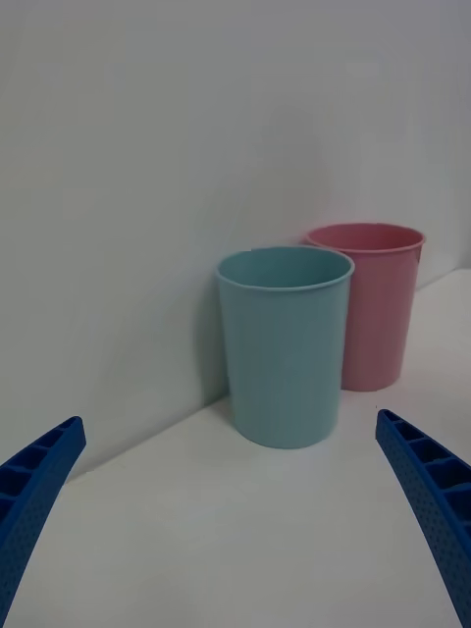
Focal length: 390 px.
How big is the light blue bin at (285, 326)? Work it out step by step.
Real span: about 26.6 cm
Opposite edges: (285, 247), (285, 447)
Span in pixels = 447 - 247 = 200 px
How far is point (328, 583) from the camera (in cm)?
33.0
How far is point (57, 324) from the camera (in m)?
0.42
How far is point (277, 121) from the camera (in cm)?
50.7
